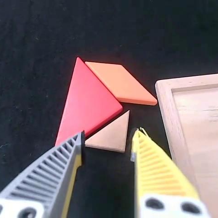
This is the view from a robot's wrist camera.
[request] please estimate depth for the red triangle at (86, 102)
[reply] 168 millimetres
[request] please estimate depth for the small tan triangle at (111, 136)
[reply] 160 millimetres
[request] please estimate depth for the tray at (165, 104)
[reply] 175 millimetres
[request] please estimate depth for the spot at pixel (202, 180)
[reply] 155 millimetres
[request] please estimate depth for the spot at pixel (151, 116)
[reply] 175 millimetres
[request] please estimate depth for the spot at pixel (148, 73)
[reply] 192 millimetres
